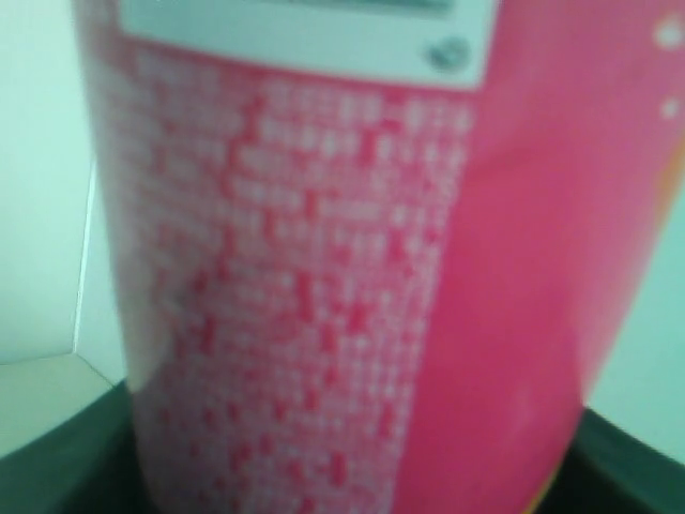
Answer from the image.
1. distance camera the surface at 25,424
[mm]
Roughly 476 mm.
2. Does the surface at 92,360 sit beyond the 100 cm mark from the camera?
no
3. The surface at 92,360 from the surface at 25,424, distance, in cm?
Close to 16.5 cm.
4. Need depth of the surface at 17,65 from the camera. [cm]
About 57.2 cm.
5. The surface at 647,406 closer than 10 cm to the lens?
no
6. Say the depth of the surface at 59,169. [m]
I'd say 0.628 m.
